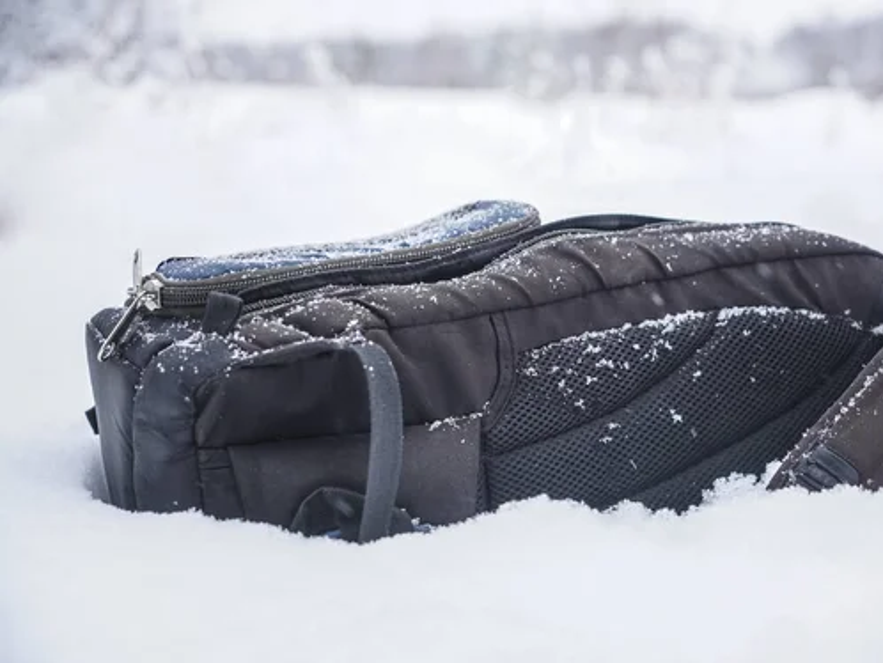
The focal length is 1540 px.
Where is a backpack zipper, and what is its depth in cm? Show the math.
Location: (199, 293)
Edge pixels: (107, 335), (536, 222)
Span in the image = sqrt((536 - 107)^2 + (335 - 222)^2) = 444 px
True span: about 24.4 cm
Distance = focal length * true span / span in the image = 1540 * 24.4 / 444 = 84.6 cm
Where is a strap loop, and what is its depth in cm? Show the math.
Location: (380, 440)
Edge pixels: (380, 346), (380, 538)
Span in the image = 538 - 346 = 192 px
True span: about 9.5 cm
Distance = focal length * true span / span in the image = 1540 * 9.5 / 192 = 76.2 cm
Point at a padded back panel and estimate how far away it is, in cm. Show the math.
Location: (667, 405)
Edge pixels: (486, 458), (880, 341)
Span in the image = sqrt((880 - 486)^2 + (458 - 341)^2) = 411 px
True span: about 23.8 cm
Distance = focal length * true span / span in the image = 1540 * 23.8 / 411 = 89.2 cm
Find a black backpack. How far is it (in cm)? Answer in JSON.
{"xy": [527, 373], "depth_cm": 86.2}
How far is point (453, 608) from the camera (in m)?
0.70
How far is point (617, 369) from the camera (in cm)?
88.0
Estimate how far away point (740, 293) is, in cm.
91.1
